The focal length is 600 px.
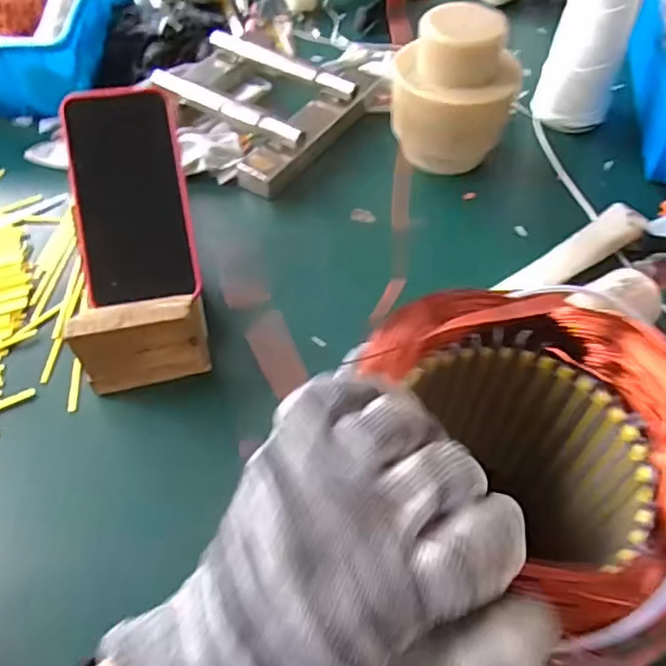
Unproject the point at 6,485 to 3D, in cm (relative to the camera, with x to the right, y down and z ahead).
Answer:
(-21.2, 9.9, 38.8)

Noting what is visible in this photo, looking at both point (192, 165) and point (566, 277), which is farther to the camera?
point (192, 165)

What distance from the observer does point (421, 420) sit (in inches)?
7.27

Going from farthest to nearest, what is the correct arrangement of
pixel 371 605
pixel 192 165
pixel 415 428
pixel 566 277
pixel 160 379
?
pixel 192 165, pixel 566 277, pixel 160 379, pixel 415 428, pixel 371 605

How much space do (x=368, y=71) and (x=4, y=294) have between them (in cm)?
43.0

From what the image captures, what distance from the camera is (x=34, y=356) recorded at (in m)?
0.446

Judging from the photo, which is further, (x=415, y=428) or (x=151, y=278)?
(x=151, y=278)

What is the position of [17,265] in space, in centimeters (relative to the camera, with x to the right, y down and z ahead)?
(-26.4, -5.7, 50.0)

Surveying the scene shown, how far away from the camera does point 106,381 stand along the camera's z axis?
410 mm

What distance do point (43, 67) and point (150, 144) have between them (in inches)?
9.21

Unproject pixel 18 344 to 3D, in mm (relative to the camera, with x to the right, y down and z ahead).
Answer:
(-239, 9, 455)

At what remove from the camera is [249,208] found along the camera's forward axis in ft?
1.803

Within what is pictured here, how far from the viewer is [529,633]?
0.512ft

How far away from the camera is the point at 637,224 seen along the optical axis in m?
0.504

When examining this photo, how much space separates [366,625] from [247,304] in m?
0.338

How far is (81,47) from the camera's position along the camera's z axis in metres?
0.641

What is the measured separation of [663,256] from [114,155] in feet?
1.466

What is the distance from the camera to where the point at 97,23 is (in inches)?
26.82

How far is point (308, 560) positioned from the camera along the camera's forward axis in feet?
0.532

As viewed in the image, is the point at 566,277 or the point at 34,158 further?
the point at 34,158

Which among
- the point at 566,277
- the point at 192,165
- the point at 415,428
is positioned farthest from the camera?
the point at 192,165

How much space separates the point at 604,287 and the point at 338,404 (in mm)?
314

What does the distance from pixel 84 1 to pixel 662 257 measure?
0.638m
